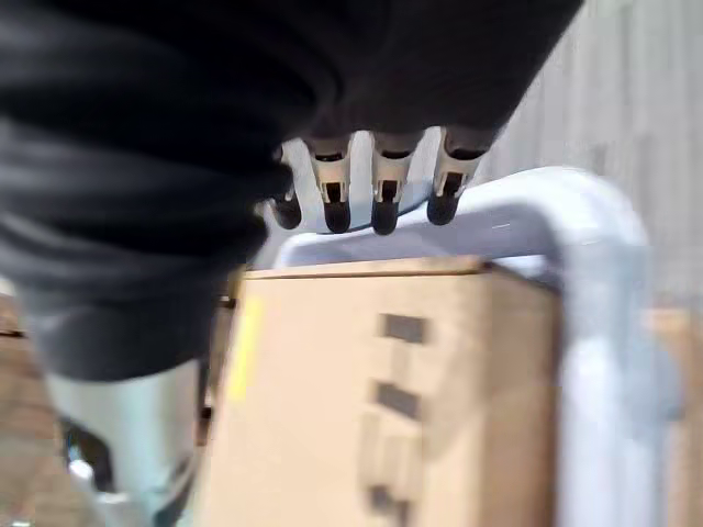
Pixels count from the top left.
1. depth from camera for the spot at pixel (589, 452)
Approximately 5.6in.
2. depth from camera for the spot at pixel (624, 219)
Approximately 6.3in.
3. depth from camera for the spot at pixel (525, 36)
Approximately 2.6in.
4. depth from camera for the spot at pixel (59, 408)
Approximately 2.8in.
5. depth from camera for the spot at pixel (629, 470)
Approximately 5.4in.
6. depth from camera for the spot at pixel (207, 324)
Approximately 2.9in.
